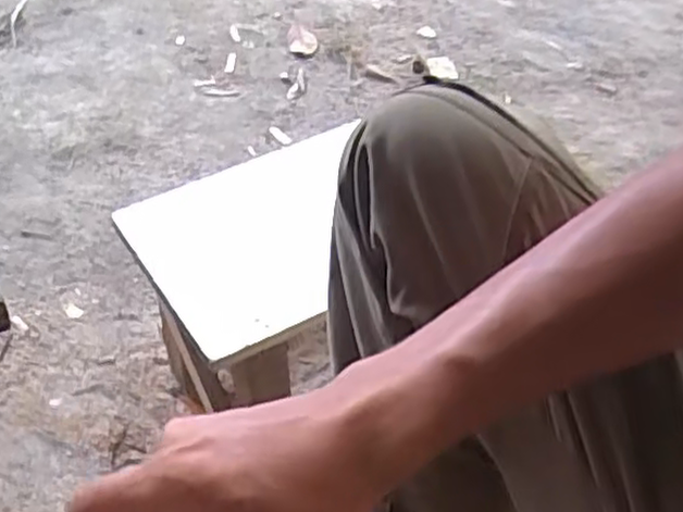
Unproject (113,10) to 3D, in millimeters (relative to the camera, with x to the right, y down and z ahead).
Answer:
(-456, -493, 1523)

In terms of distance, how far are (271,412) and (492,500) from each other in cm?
25.9

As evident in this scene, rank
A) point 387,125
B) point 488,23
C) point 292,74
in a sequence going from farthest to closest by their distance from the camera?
point 488,23, point 292,74, point 387,125

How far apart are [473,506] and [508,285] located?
224mm

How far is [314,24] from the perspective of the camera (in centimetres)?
150.8

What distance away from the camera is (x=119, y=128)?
49.56 inches

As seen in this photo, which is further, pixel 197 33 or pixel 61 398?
pixel 197 33

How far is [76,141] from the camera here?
1220 mm

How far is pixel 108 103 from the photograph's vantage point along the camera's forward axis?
1.30 meters

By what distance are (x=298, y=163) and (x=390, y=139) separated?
1.280 ft

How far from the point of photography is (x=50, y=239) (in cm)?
107.3

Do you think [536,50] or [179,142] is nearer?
[179,142]

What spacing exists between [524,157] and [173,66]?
1.04 meters

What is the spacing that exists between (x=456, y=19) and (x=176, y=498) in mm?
1428

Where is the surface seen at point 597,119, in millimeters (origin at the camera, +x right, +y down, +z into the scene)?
(413, -227, 1369)

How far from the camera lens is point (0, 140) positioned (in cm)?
122.8

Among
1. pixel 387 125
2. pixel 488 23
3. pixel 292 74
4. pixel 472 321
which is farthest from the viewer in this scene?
pixel 488 23

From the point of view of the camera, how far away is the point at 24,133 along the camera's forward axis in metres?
1.23

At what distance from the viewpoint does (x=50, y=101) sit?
1295mm

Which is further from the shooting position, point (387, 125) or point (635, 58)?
point (635, 58)

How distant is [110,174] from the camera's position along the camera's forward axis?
46.23 inches

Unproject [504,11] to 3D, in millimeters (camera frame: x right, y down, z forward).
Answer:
(317, -488, 1623)

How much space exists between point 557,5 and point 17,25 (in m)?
1.06
